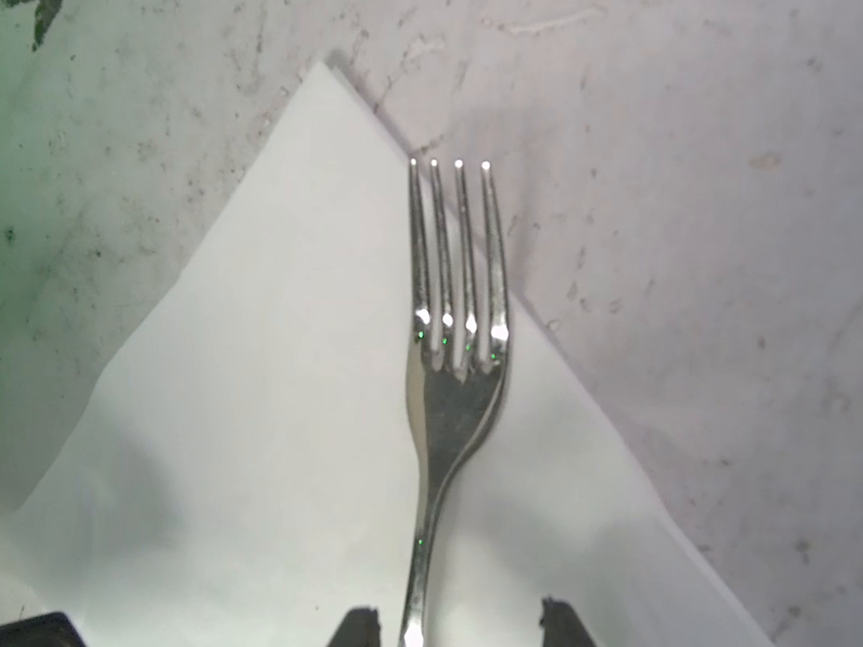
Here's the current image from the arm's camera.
Measured left/right from the fingertips, the paper napkin at <261, 404> sits five centimetres to the left.
Along its own axes, the gripper should go toward the fork at <455, 378> by zero centimetres to the right and three centimetres up.
The approach depth from the fingertips to the fork at <455, 378> is about three centimetres.
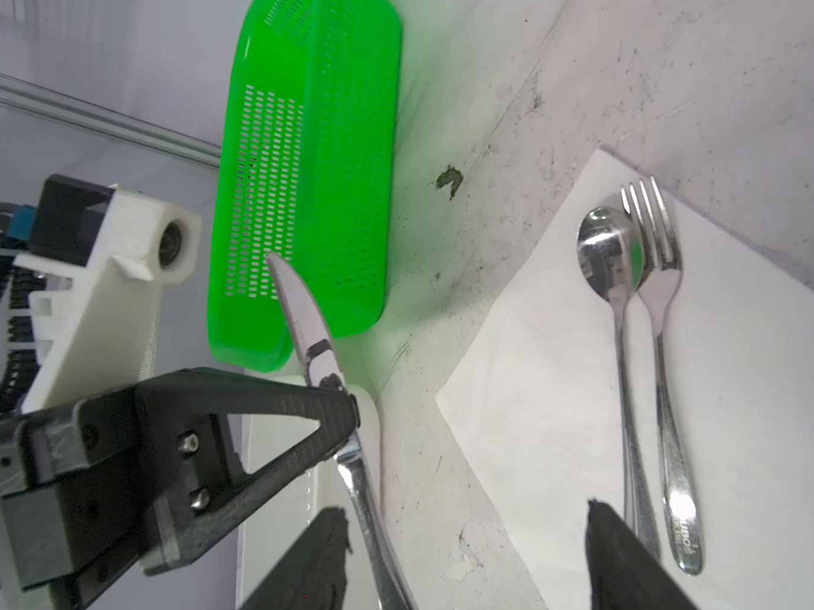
Measured left/right from the fingertips, the knife at <300, 313> sits seven centimetres to the left.
The approach depth from the fingertips to the knife at <300, 313> is about eleven centimetres.
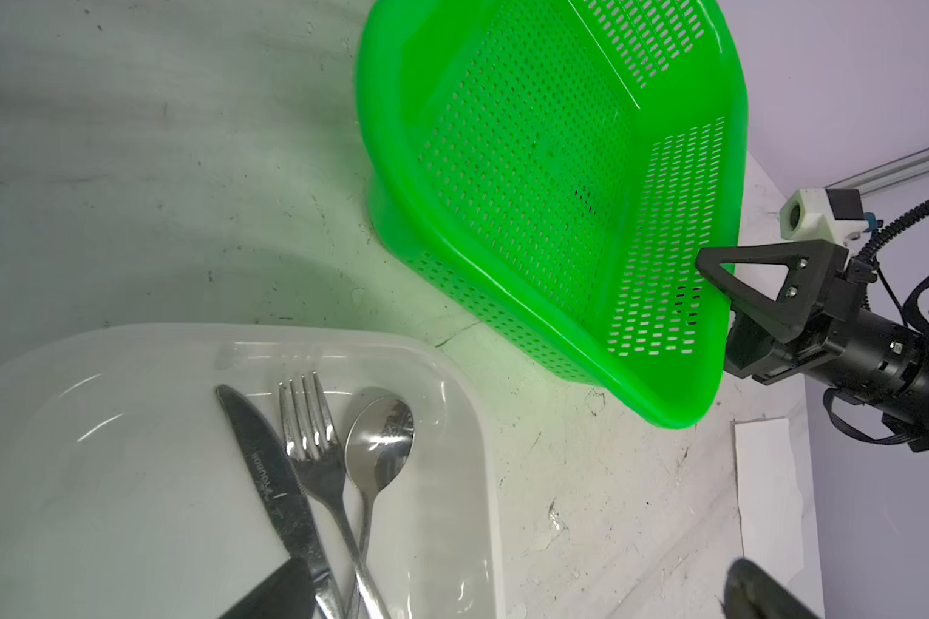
Measured left/right from the fingertips, the shiny steel knife at <268, 471> sits eleven centimetres to the left.
The approach depth from the fingertips to the shiny steel knife at <268, 471> is about eight centimetres.
